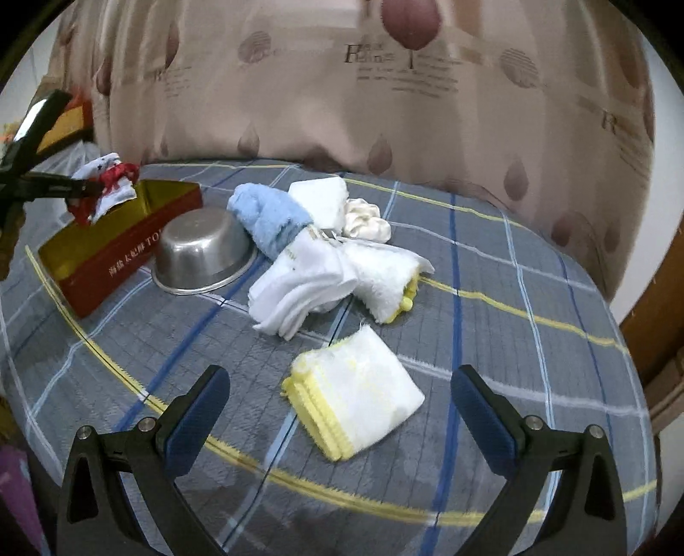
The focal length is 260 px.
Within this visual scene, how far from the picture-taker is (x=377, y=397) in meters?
0.142

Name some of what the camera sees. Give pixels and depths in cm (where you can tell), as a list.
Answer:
- rolled light-blue fluffy towel (269, 217): 25.2 cm
- upturned stainless steel bowl (201, 252): 22.1 cm
- grey plaid bedsheet (513, 342): 21.4 cm
- box (111, 256)

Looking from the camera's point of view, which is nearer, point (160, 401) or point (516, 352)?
point (160, 401)

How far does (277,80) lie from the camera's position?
0.383 metres

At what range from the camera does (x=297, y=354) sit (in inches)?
7.47

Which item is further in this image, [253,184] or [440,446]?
[253,184]

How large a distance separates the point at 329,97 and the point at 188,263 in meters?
0.387

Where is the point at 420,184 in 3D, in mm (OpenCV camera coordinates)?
(149, -197, 450)

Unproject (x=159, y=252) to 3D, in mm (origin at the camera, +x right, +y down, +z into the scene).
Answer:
(-185, -39, 221)

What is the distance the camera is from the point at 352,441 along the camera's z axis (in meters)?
0.122

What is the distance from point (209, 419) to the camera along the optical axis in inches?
3.13

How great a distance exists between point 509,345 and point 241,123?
606 millimetres

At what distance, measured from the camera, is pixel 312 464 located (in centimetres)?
12.8

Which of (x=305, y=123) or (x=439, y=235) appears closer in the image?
(x=439, y=235)

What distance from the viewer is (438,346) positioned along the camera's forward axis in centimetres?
20.5

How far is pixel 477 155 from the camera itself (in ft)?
1.234

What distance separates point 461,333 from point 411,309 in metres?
0.052

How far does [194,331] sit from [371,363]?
0.142m
